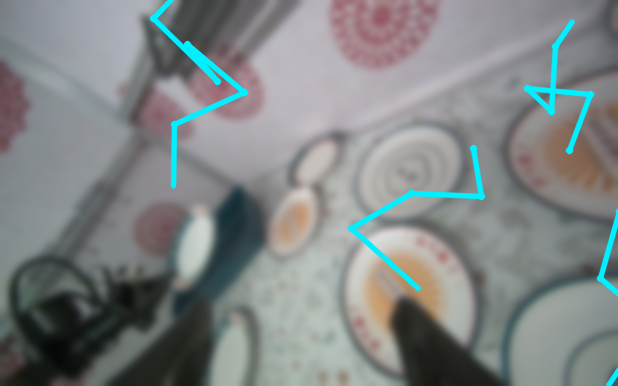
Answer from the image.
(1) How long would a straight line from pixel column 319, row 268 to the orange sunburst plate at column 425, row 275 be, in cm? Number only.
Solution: 19.1
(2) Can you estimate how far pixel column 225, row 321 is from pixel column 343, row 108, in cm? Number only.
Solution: 55.7
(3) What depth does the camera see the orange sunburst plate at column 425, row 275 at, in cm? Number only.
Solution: 28.8
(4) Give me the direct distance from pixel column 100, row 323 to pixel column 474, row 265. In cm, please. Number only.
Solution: 61.4
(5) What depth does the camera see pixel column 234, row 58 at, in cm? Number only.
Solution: 46.9
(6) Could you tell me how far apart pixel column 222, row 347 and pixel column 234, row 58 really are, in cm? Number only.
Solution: 61.3
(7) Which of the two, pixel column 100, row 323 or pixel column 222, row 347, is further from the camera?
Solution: pixel column 222, row 347
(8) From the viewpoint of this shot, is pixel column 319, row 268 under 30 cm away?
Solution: No
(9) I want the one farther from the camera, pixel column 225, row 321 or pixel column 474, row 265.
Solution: pixel column 225, row 321
